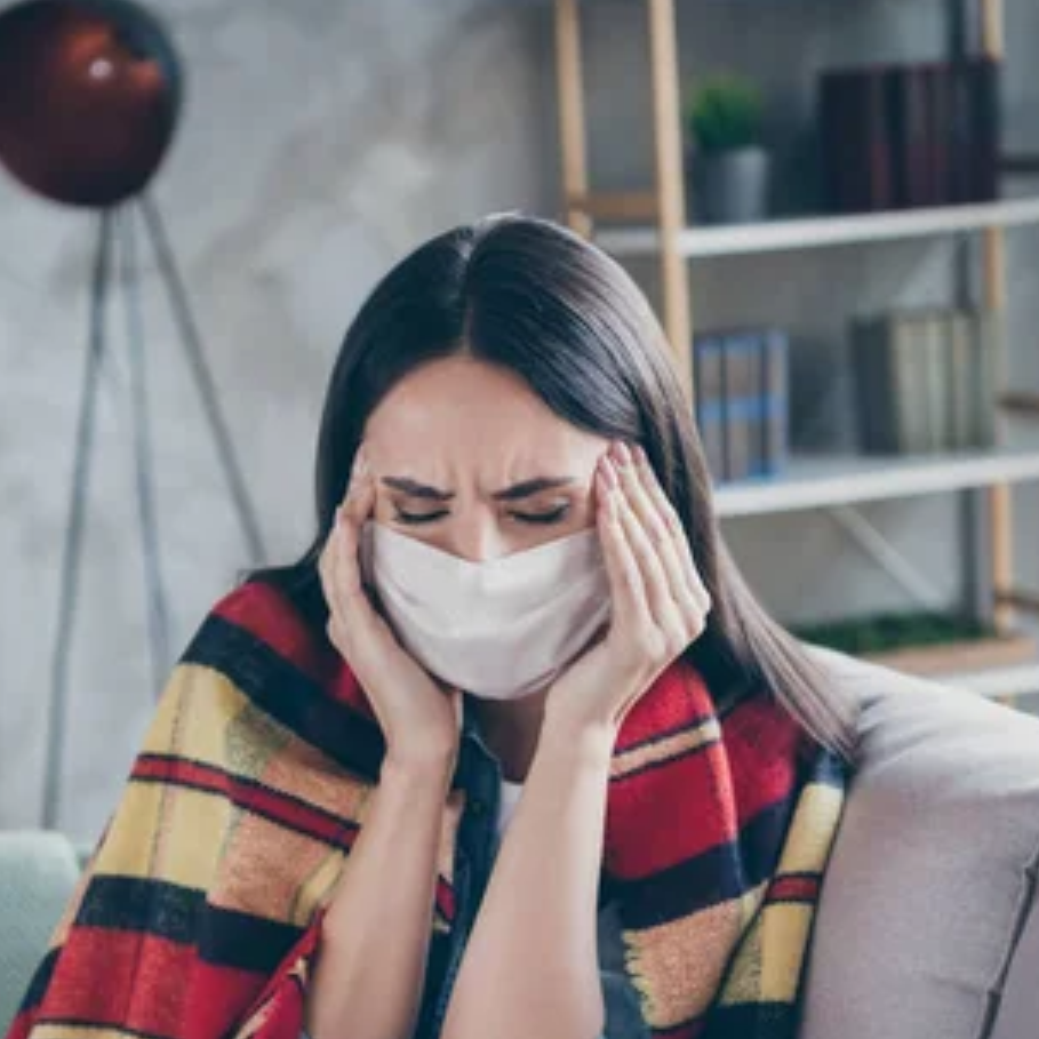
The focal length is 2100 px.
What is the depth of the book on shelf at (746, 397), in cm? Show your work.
Edges: (740, 329), (744, 481)
Real size ~ 22.0 cm
Apparent size = sqrt((744 - 740)**2 + (481 - 329)**2) = 152 px
Distance from the camera = focal length * real size / apparent size = 2100 * 22.0 / 152 = 303.9 cm
